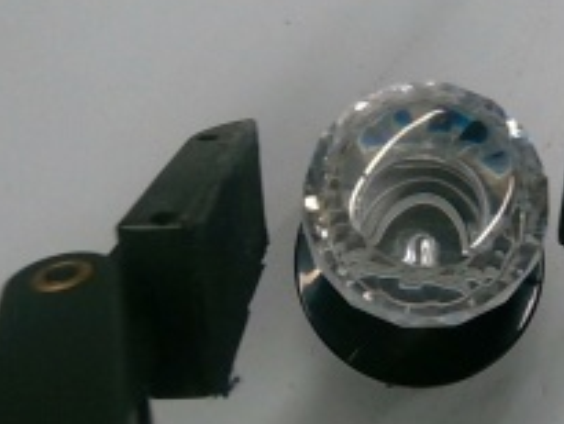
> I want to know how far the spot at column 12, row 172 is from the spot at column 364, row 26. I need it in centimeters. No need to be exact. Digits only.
10
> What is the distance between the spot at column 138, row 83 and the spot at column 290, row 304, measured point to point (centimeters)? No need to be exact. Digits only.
8
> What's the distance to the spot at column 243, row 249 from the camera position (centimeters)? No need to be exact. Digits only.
10
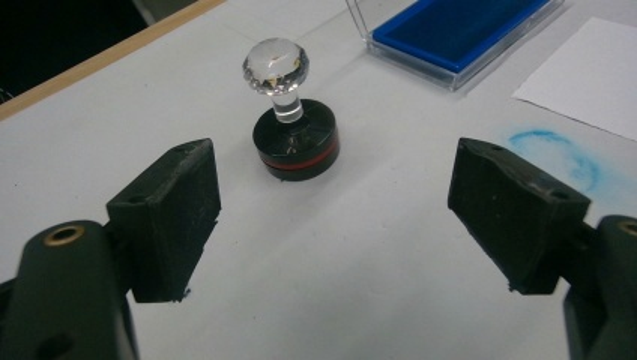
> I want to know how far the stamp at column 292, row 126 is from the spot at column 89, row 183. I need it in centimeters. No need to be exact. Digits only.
17
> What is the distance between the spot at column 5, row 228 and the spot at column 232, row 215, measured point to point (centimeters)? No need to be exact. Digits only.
17
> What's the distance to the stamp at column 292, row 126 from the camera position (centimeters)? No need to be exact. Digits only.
20
